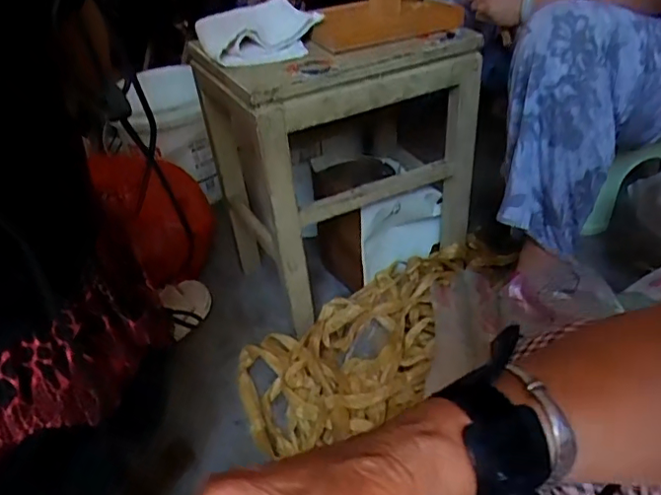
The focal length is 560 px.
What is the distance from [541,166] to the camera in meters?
0.78

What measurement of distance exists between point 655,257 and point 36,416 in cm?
102.3

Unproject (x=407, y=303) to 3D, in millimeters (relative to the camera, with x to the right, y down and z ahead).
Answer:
(123, 89, 897)

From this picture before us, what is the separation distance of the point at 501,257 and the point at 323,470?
90.3 cm

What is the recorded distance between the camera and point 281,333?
94.0 cm

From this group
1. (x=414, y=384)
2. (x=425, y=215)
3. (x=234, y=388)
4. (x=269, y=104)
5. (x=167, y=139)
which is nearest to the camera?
(x=269, y=104)

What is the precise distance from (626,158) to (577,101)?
330 millimetres

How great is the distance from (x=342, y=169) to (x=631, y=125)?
472 millimetres

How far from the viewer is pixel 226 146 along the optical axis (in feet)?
3.00

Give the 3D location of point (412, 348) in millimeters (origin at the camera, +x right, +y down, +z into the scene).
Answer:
(125, 154, 857)

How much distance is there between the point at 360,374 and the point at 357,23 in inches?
21.02

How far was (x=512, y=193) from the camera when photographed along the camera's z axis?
79.6cm

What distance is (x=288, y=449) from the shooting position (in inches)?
31.26

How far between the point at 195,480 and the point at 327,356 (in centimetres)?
26.7

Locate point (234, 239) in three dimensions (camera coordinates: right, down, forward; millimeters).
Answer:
(-189, -16, 1105)

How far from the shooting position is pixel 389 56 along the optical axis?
28.57 inches

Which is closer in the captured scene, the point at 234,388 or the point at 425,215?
the point at 234,388

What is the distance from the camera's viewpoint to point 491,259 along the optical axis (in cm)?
105.5

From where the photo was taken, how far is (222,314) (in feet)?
3.27

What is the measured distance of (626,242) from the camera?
98.6cm

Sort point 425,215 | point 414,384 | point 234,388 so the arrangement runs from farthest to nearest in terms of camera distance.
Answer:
point 425,215 > point 234,388 > point 414,384

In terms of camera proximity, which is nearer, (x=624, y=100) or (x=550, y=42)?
(x=550, y=42)

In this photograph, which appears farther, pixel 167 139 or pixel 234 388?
pixel 167 139
